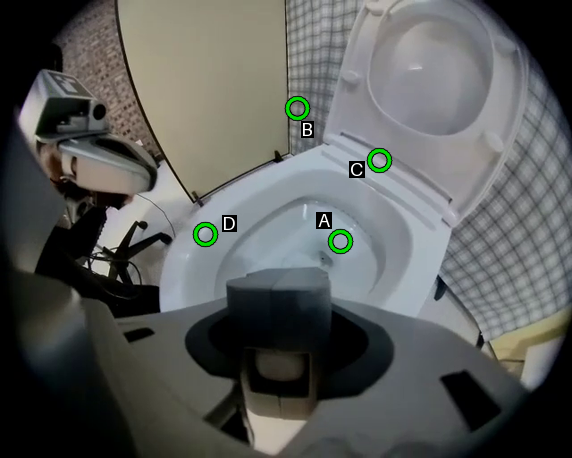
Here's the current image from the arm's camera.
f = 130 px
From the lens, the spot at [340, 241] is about 14 inches away.
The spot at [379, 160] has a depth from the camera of 10 inches.
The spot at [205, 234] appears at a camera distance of 8 inches.
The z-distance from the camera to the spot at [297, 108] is 29 inches.
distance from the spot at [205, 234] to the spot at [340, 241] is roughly 13 inches
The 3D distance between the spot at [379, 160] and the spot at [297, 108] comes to 33 inches.
